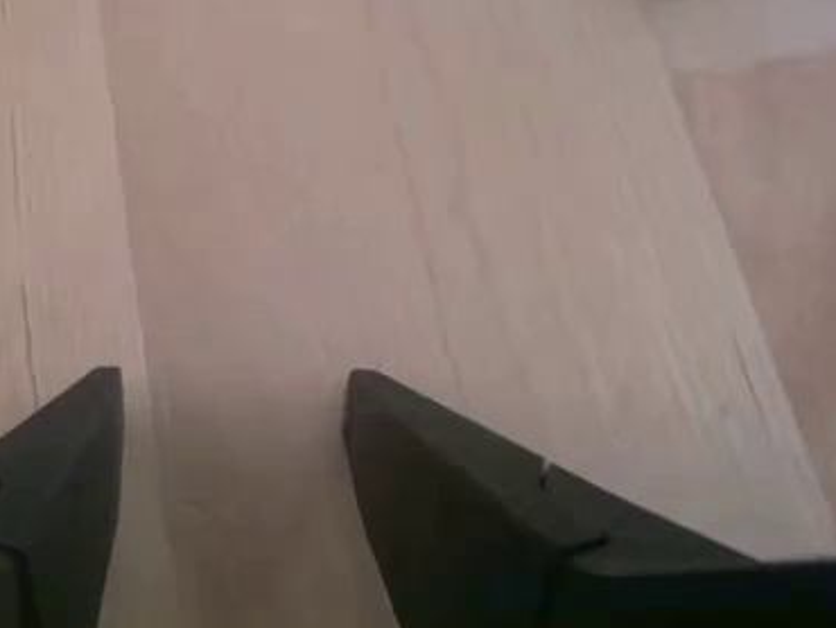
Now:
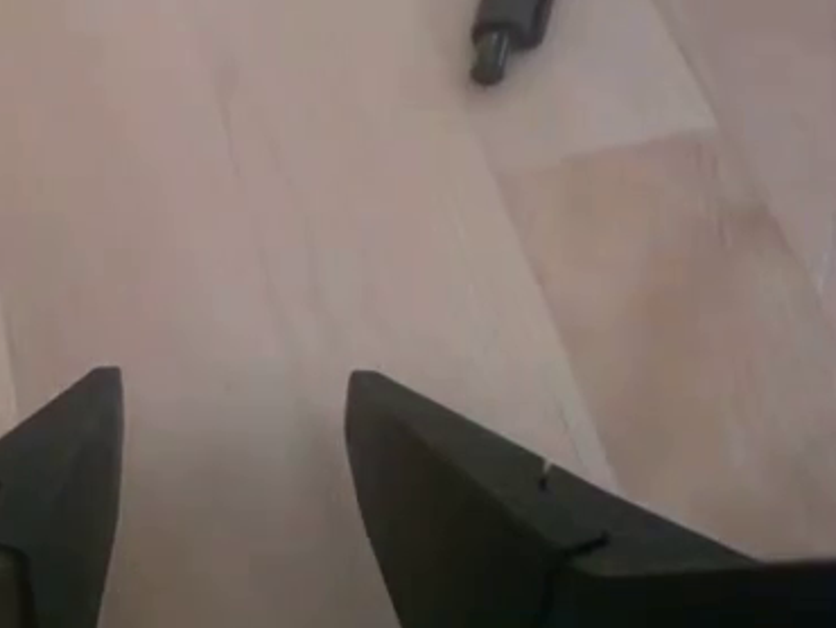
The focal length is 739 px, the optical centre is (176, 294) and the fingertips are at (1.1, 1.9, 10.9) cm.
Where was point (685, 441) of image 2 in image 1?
out of view
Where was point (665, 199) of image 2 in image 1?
out of view
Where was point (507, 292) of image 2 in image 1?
[680, 213]
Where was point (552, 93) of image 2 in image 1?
out of view
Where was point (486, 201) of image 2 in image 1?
[663, 107]
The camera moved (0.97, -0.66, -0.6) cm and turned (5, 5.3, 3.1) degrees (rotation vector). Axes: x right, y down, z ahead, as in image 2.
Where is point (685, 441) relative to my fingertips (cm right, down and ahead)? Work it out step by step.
Match in image 1: out of view, so can't triangulate
Depth ≈ 12.0 cm
Right of the camera = (x - centre x) * depth / focal length = (685 - 176) * 12.0 / 739 = 8.3 cm
Down from the camera = (y - centre y) * depth / focal length = (441 - 294) * 12.0 / 739 = 2.4 cm
From the fingertips = (right, down, depth) - fingertips = (8.3, 2.4, 12.0) - (1.1, 1.9, 10.9) = (7.2, 0.5, 1.1) cm
Is that point where the fingertips would close? no
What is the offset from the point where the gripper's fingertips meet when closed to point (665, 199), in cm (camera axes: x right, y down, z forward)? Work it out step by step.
Match in image 1: out of view, so can't triangulate
Depth ≈ 13.5 cm
Right of the camera = (x - centre x) * depth / focal length = (665 - 176) * 13.5 / 739 = 8.9 cm
Down from the camera = (y - centre y) * depth / focal length = (199 - 294) * 13.5 / 739 = -1.7 cm
From the fingertips = (right, down, depth) - fingertips = (8.9, -1.7, 13.5) - (1.1, 1.9, 10.9) = (7.8, -3.6, 2.6) cm
Is that point where the fingertips would close? no
